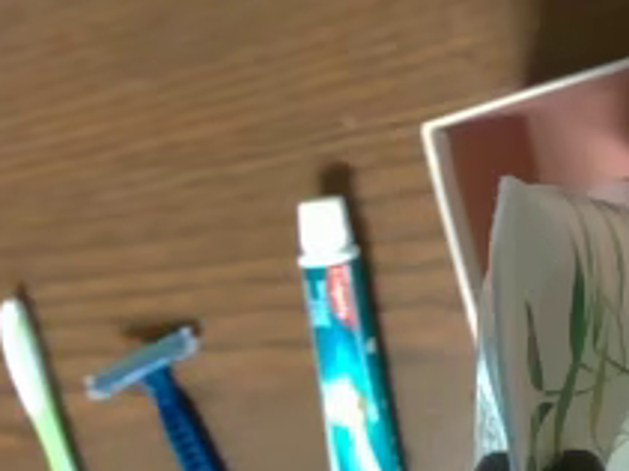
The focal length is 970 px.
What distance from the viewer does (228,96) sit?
0.392m

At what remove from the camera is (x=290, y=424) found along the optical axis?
40.0 cm

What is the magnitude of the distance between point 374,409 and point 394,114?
10.9cm

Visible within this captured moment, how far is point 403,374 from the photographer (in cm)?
37.3

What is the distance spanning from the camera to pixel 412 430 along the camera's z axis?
0.375 meters

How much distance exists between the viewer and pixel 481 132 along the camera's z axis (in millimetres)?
277

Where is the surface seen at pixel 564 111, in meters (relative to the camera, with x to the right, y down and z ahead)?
(0.087, -0.043, 0.328)

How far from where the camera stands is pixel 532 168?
330 millimetres

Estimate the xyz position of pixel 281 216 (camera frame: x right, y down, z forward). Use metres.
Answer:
(-0.011, -0.008, 0.388)

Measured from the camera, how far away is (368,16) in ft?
1.176

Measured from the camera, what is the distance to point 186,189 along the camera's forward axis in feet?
1.336

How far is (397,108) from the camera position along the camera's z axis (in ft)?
1.176

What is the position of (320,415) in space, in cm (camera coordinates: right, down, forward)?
(0.4, 7.0, 39.3)

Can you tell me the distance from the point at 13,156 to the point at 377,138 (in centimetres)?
16.9
